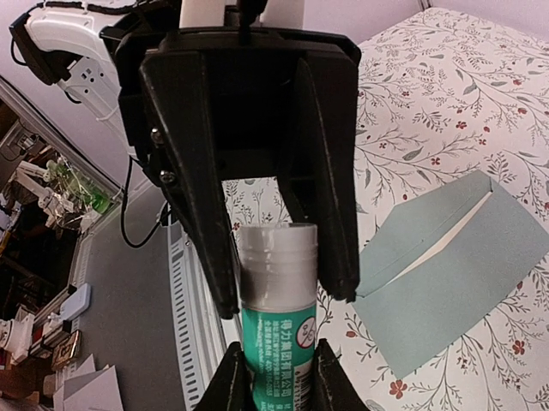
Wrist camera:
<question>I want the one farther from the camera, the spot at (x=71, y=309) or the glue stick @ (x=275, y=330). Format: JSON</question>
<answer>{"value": "spot at (x=71, y=309)"}</answer>
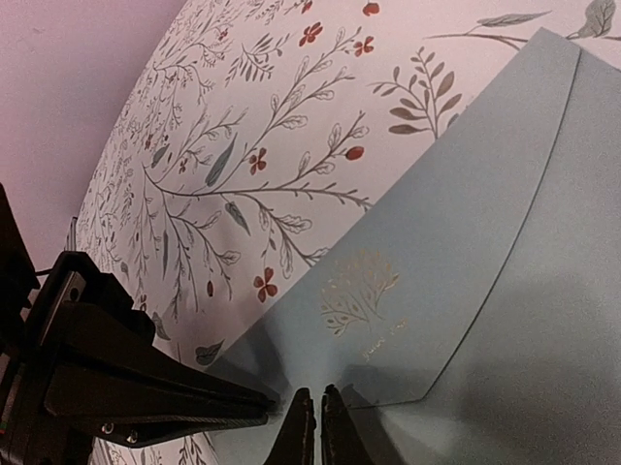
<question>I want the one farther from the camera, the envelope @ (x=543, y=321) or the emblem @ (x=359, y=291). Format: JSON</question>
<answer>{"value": "emblem"}</answer>
